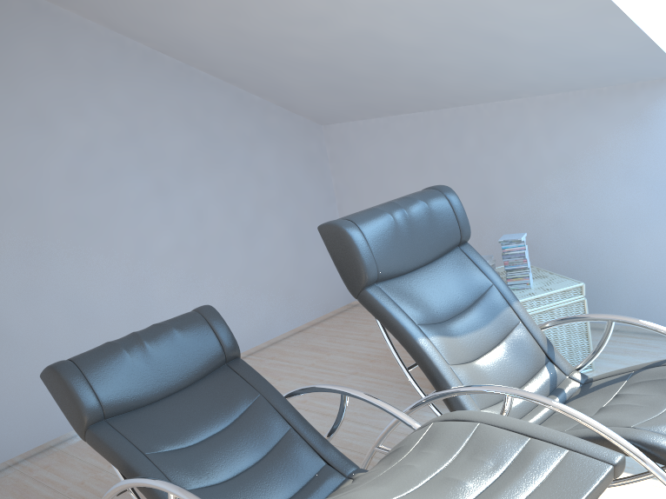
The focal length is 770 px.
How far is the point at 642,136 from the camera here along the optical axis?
4280 millimetres

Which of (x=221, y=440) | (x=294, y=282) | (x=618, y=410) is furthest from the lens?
(x=294, y=282)

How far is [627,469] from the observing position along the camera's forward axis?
3.19m

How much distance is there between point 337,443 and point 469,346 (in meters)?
1.17

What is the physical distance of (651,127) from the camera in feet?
13.9

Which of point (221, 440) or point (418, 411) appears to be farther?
point (418, 411)

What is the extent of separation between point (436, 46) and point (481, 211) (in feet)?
4.56

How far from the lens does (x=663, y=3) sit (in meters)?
3.77

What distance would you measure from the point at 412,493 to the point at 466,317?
1.27 meters

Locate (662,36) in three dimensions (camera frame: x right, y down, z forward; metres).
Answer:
(1.65, -1.06, 3.77)

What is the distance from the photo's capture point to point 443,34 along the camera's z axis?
4068 mm

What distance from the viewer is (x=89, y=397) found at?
9.39ft

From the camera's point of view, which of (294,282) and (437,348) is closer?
(437,348)

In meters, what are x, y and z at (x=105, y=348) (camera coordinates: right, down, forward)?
(-0.88, 0.38, 3.03)

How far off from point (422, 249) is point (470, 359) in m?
0.51

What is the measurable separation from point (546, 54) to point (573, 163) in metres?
0.83

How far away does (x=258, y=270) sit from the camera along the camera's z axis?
18.7 feet

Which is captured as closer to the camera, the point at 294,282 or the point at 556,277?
the point at 556,277

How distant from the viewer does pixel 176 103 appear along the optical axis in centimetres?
521

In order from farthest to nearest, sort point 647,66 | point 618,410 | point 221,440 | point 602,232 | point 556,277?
point 602,232
point 556,277
point 647,66
point 221,440
point 618,410

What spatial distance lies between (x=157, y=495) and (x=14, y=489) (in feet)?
6.49

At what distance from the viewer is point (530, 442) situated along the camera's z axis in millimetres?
2148

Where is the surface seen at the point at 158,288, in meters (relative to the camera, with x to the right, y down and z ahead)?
(-1.15, 0.25, 5.15)
